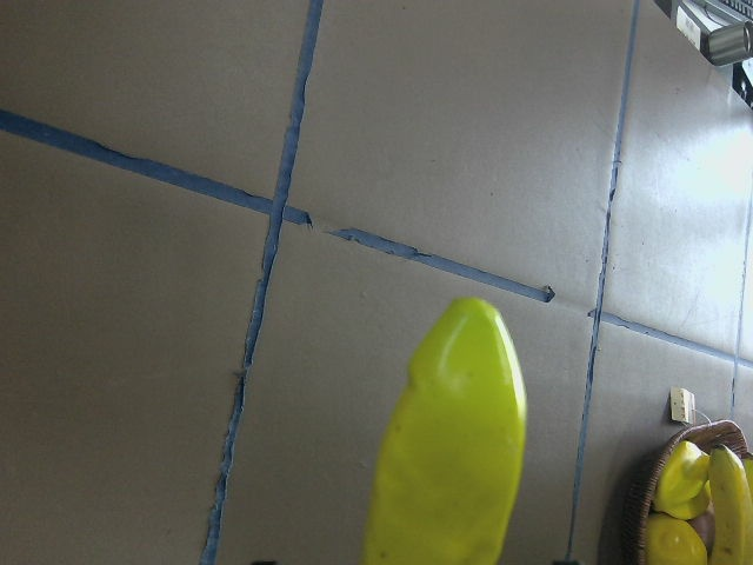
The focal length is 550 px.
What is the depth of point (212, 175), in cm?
33.2
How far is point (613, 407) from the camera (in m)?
0.616
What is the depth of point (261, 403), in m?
0.353
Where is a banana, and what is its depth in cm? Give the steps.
Location: (451, 456)
Edge pixels: (389, 426), (523, 451)
Span in the image = sqrt((523 - 389)^2 + (451 - 426)^2) = 136 px
Real span ≈ 3.0 cm
Distance = focal length * real span / span in the image = 550 * 3.0 / 136 = 12.1 cm
